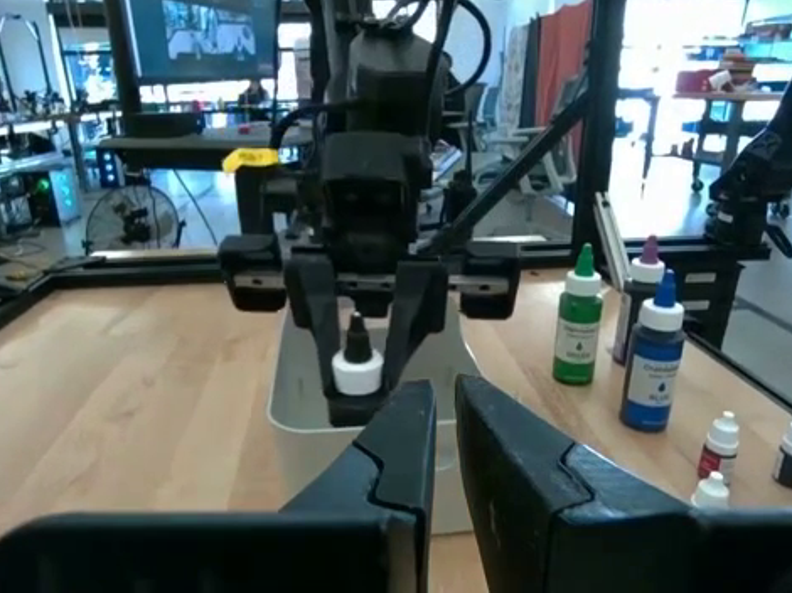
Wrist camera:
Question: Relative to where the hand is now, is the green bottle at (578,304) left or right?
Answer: Right.

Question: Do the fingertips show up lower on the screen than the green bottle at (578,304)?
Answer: Yes.

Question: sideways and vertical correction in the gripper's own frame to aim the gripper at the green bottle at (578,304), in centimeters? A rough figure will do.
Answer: 14 centimeters to the right, then 10 centimeters down.

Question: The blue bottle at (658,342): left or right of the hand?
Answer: Right.

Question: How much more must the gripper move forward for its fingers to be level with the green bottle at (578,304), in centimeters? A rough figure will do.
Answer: 32 centimeters.

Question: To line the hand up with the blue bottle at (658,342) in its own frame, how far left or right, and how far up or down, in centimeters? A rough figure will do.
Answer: 18 centimeters to the right, then 11 centimeters down.

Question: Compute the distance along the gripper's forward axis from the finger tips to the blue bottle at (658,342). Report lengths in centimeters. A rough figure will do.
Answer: 25 centimeters.

